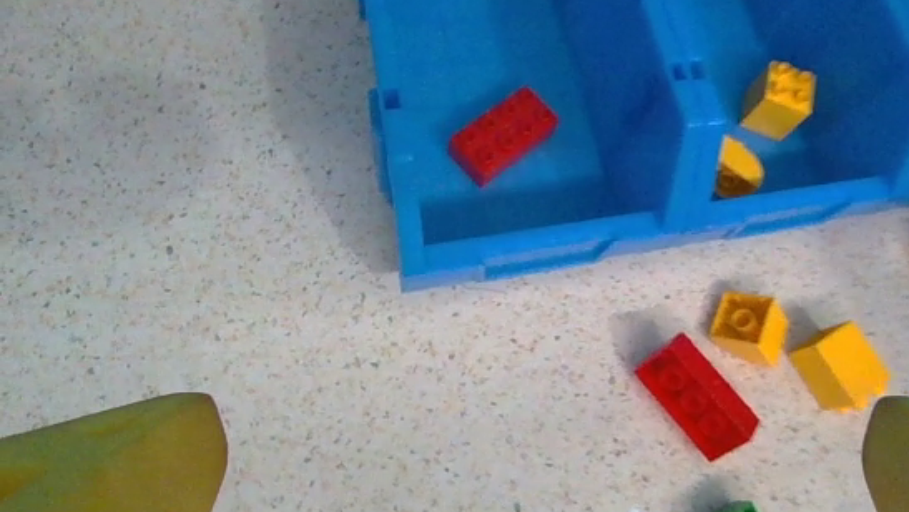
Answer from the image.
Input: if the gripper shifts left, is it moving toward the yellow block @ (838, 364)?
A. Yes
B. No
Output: B
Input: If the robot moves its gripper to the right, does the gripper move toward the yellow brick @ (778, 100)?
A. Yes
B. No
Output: A
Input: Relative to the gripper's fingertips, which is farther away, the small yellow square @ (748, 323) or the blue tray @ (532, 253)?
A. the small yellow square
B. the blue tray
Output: A
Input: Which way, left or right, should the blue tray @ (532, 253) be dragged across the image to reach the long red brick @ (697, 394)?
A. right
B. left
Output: A
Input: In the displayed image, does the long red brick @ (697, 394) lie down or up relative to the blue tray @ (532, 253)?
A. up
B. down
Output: B
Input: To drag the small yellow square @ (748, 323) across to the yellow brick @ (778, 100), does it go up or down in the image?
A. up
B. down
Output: A
